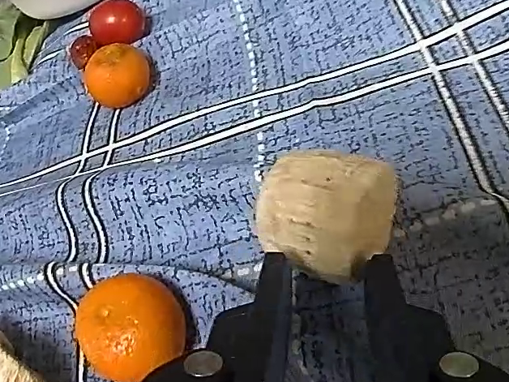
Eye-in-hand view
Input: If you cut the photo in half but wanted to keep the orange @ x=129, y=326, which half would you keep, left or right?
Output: left
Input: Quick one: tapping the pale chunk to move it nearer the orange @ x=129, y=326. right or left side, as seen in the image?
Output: right
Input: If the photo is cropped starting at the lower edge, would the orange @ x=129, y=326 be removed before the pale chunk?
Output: yes
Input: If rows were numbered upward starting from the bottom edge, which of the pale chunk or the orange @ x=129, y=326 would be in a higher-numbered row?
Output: the pale chunk
